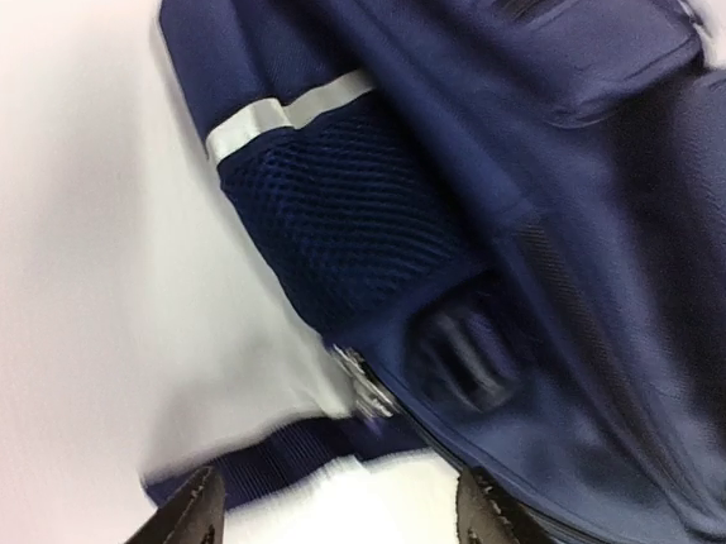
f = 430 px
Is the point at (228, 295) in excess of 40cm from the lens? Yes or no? No
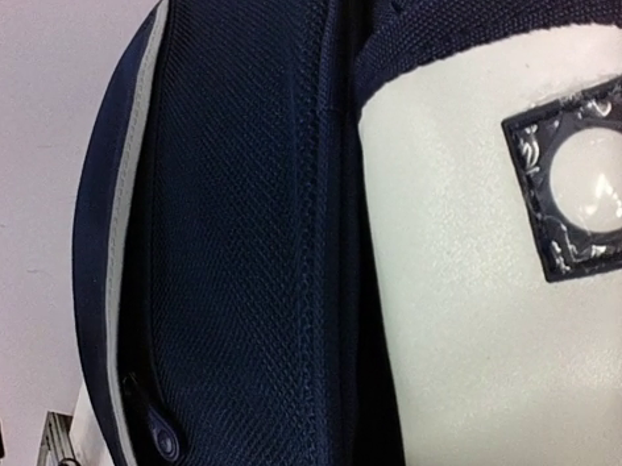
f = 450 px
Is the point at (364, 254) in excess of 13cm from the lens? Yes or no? No
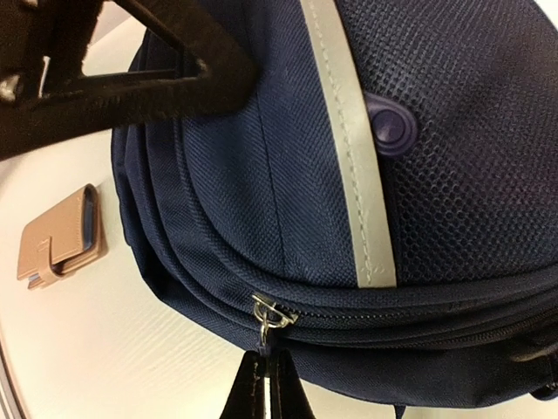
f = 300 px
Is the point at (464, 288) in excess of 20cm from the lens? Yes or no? No
